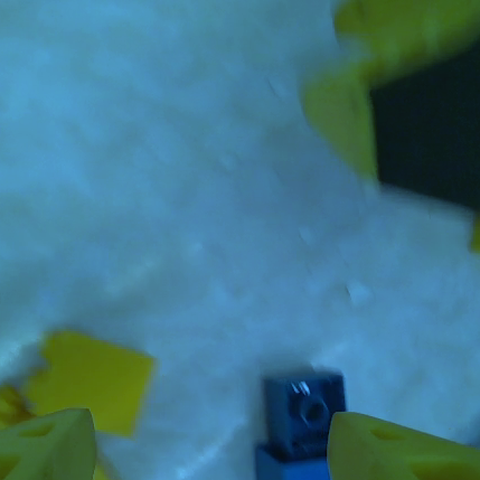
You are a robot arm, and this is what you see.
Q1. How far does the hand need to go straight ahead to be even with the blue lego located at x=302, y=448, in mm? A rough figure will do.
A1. 70 mm.

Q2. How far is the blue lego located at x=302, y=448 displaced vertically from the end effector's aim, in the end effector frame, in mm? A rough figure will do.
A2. 81 mm down.

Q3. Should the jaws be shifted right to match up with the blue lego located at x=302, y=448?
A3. Yes.

